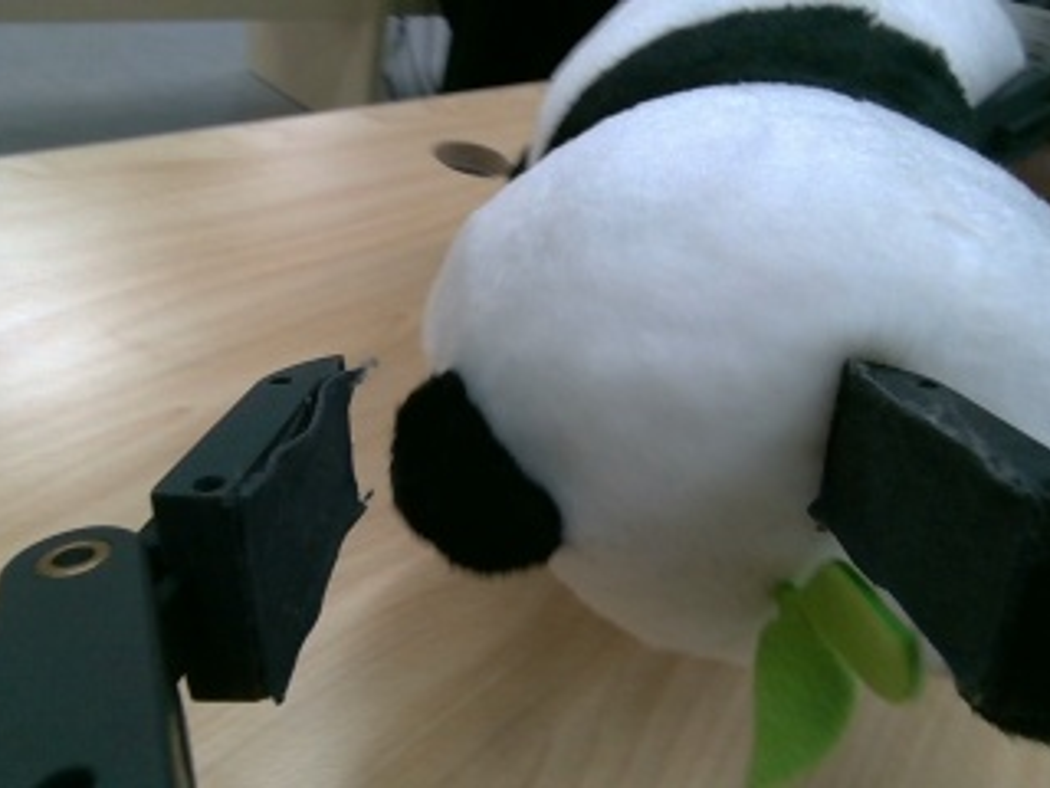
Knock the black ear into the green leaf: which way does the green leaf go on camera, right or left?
right
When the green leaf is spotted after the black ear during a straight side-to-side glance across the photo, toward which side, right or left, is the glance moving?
right
